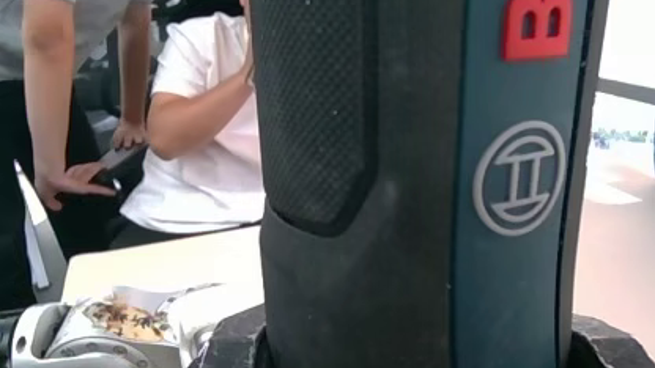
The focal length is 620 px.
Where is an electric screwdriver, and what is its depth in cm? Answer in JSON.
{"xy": [430, 11], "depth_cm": 5.4}
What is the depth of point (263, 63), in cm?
6.3
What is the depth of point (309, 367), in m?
0.069
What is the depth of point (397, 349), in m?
0.063
